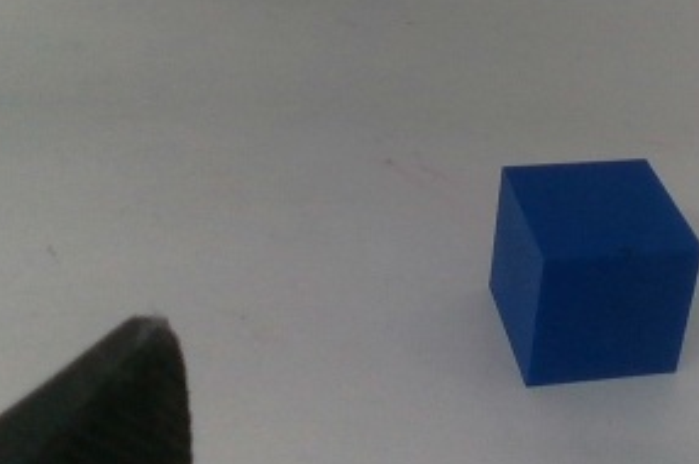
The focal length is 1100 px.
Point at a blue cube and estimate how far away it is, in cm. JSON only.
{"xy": [592, 267], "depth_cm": 32.7}
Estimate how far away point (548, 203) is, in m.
0.345
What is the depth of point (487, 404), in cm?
34.2
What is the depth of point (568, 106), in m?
0.512
